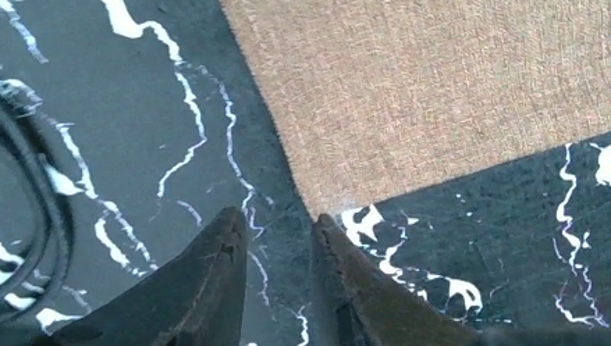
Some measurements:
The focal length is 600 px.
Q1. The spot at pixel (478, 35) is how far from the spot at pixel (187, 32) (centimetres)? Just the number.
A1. 10.1

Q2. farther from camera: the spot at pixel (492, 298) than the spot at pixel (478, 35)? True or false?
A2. true

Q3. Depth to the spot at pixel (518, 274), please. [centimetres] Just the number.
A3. 29.0

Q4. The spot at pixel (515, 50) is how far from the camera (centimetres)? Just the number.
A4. 21.6

